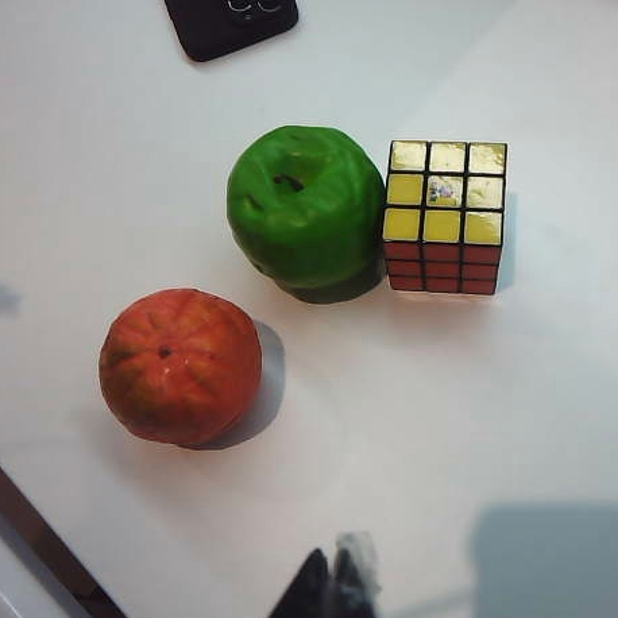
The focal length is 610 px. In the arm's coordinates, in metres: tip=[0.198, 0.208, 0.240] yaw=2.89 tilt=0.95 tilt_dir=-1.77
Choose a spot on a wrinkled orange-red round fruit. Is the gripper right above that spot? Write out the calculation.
Wrinkled orange-red round fruit: at (181, 351)
Where the gripper would land: (410, 574)
Gap right in the picture ≈ -0.095 m
Gap up in the picture ≈ 0.086 m
Picture right, in the arm's axes = (cos(yaw), sin(yaw)) = (cos(2.89), sin(2.89)) = (-0.969, 0.249)
Picture up, in the arm's axes = (-sin(yaw), cos(yaw)) = (-0.249, -0.969)
Move = gap right × picture right + gap up × picture up = -0.095 × (-0.969, 0.249) + 0.086 × (-0.249, -0.969) = (0.071, -0.107) m
Goal = tip + move = (0.198, 0.208) + (0.071, -0.107) = (0.269, 0.101) m
Distance to move = √(0.071² + (-0.107)²) = 0.128 m
Lined up (within 0.02 m)? 0.128 ≥ 0.02, so no
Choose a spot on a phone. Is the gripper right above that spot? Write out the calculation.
Phone: at (213, 27)
Where the gripper would land: (410, 574)
Gap right in the picture ≈ -0.129 m
Gap up in the picture ≈ 0.328 m
Picture right, in the arm's axes = (cos(yaw), sin(yaw)) = (cos(2.89), sin(2.89)) = (-0.969, 0.249)
Picture up, in the arm's axes = (-sin(yaw), cos(yaw)) = (-0.249, -0.969)
Move = gap right × picture right + gap up × picture up = -0.129 × (-0.969, 0.249) + 0.328 × (-0.249, -0.969) = (0.043, -0.350) m
Goal = tip + move = (0.198, 0.208) + (0.043, -0.350) = (0.241, -0.142) m
Distance to move = √(0.043² + (-0.350)²) = 0.353 m
Lined up (within 0.02 m)? 0.353 ≥ 0.02, so no
